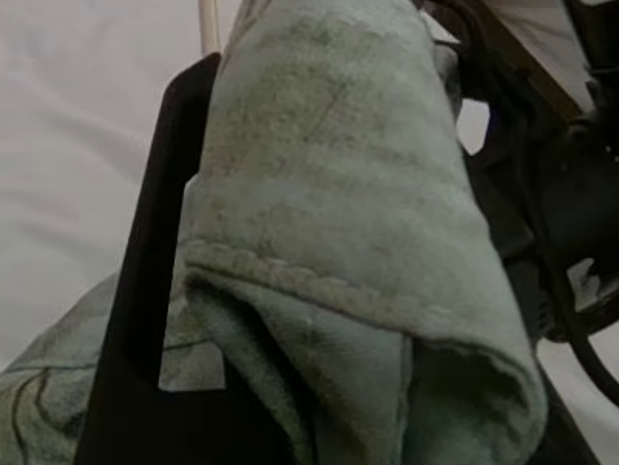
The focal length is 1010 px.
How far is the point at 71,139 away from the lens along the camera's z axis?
1.873 ft

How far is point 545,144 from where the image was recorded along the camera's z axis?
0.350 m

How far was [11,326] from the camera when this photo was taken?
1.576ft

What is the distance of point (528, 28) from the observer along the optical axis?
119.4 cm

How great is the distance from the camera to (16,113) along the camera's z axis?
1.873 feet

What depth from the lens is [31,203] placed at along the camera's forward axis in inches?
20.92

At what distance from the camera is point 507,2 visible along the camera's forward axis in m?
1.209

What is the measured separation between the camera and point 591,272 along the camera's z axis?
1.147ft

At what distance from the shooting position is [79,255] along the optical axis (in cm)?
51.9
